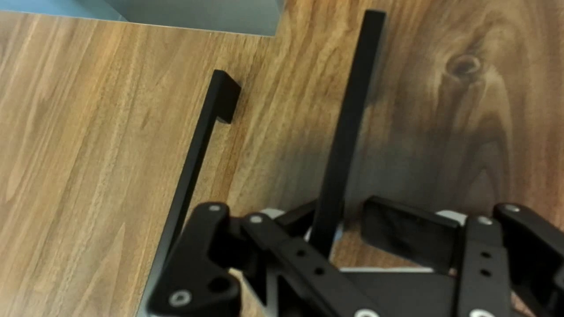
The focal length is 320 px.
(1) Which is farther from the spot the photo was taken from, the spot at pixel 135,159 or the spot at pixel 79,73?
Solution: The spot at pixel 79,73
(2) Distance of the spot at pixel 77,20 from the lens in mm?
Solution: 345 millimeters
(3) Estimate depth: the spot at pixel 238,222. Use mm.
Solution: 122 millimeters
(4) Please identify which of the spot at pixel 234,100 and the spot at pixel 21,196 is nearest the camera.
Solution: The spot at pixel 234,100
